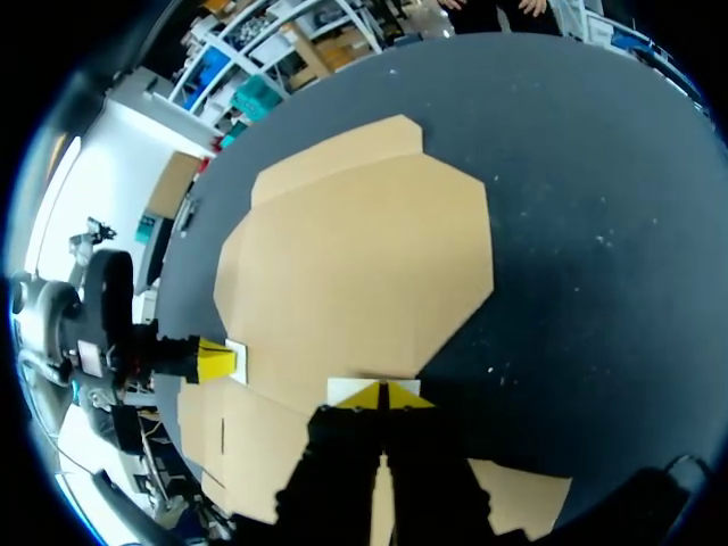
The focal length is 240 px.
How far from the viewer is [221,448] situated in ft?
0.585

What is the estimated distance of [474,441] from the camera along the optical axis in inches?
3.57

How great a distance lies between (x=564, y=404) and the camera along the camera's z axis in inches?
2.97

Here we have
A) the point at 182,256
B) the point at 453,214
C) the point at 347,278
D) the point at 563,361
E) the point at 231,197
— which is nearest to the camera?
the point at 563,361

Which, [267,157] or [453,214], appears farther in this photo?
[267,157]

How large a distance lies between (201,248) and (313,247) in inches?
10.60

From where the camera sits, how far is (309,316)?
0.490 feet

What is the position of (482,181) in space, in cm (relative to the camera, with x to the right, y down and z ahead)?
(5.9, -6.4, 11.8)

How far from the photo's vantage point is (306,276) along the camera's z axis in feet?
0.519

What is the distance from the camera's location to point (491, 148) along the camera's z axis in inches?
4.67

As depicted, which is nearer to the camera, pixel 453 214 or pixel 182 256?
pixel 453 214

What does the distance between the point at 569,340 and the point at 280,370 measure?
0.578 feet

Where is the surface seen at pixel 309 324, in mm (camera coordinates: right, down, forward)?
(-45, 21, 148)

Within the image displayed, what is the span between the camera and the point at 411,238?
0.127m

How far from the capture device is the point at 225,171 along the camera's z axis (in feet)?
1.115

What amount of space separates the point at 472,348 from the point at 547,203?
0.088 meters

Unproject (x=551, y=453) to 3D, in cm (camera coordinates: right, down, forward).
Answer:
(8.1, 7.6, 7.1)

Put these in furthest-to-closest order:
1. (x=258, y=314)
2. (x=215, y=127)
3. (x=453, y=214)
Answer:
1. (x=215, y=127)
2. (x=258, y=314)
3. (x=453, y=214)

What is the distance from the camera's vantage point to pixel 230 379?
18.3cm

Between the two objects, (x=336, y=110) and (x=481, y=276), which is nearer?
(x=481, y=276)

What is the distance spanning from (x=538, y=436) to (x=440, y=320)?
0.077 metres

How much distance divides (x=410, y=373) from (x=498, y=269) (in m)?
0.067

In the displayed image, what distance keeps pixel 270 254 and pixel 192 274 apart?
0.230m
